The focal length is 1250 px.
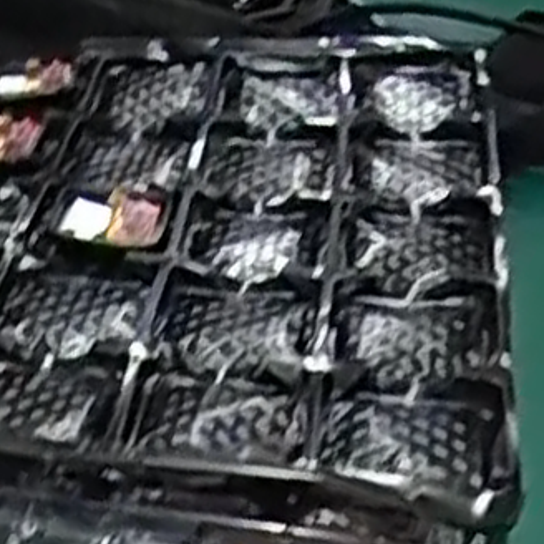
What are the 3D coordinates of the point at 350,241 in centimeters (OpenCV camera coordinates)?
(2.8, -1.1, 45.4)

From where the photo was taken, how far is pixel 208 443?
14.27 inches

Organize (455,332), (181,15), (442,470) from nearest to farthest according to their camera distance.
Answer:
1. (442,470)
2. (455,332)
3. (181,15)

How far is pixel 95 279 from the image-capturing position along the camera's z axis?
17.17 inches

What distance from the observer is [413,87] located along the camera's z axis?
53.0 cm

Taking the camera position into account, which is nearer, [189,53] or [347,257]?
[347,257]

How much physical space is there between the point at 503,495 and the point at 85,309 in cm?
15.4

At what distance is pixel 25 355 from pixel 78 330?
0.066ft

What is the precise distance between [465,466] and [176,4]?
0.318 metres

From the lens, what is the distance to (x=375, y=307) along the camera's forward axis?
0.426 metres

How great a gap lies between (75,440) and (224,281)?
99 mm

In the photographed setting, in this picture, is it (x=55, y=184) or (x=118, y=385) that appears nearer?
(x=118, y=385)

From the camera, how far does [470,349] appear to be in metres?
0.408

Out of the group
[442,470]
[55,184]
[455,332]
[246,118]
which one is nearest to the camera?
[442,470]

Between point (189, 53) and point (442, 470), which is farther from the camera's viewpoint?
point (189, 53)

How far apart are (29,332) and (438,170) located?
0.573 ft

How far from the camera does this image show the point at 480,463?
36.2cm

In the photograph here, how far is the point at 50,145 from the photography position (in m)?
0.505

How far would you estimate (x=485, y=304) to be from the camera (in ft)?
1.378

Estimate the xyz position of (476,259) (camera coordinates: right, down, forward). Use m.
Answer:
(0.071, -0.005, 0.445)

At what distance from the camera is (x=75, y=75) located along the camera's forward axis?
0.543 meters

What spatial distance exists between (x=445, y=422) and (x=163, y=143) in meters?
0.191

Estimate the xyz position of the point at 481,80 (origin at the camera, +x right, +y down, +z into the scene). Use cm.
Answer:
(8.7, -8.0, 52.5)
